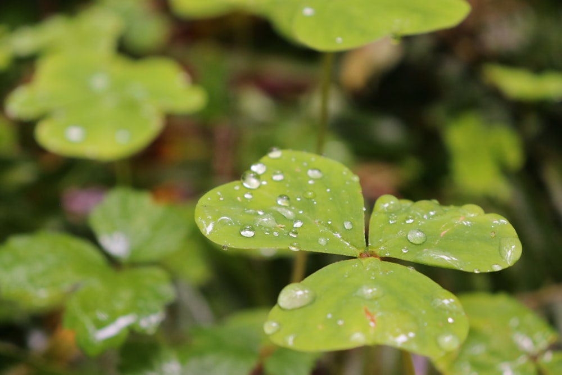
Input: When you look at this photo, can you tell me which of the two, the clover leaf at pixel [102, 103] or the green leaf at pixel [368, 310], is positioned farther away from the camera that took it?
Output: clover leaf
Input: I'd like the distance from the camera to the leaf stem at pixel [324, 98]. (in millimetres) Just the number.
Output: 88
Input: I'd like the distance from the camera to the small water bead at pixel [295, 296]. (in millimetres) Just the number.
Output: 60
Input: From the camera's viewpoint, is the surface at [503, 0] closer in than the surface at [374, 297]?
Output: no
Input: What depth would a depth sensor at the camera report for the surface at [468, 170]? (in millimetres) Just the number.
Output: 121
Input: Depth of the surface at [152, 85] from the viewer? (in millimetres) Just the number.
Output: 114
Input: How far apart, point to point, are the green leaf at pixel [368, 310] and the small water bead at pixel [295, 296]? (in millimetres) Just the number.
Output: 7
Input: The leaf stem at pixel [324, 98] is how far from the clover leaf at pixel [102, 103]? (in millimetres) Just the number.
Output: 41
